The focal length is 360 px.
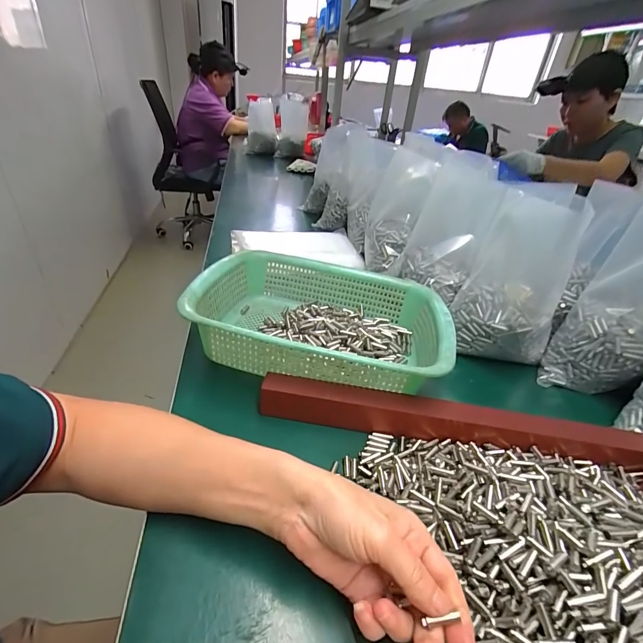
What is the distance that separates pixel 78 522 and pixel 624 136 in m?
1.683

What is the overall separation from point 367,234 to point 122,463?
1.836ft

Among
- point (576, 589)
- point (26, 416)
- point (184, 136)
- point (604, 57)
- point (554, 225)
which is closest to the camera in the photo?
point (576, 589)

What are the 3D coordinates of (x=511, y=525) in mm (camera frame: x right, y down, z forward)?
(135, 146, 254)

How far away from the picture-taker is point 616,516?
0.876ft

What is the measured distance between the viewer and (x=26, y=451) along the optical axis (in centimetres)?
23.7

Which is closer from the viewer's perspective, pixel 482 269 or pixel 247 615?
pixel 247 615

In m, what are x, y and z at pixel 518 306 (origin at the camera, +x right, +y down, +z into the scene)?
(0.255, -0.019, 0.461)

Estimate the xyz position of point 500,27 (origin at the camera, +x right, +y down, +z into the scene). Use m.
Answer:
(0.437, -0.721, 0.874)

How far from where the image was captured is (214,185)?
246.6cm

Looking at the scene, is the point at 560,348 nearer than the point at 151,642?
No

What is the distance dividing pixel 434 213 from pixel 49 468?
54.3 cm

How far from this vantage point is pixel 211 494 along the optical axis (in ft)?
0.816

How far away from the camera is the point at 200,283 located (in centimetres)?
42.0

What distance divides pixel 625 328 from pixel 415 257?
28.0 centimetres

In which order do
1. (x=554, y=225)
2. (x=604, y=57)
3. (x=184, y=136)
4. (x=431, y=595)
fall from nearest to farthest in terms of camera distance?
1. (x=431, y=595)
2. (x=554, y=225)
3. (x=604, y=57)
4. (x=184, y=136)

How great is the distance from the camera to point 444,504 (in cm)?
28.4

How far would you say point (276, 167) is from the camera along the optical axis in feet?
5.299

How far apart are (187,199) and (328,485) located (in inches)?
106.83

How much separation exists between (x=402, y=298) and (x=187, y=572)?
1.315 feet

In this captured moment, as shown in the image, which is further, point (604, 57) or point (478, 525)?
point (604, 57)

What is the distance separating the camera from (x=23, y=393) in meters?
0.251

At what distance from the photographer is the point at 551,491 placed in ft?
0.931
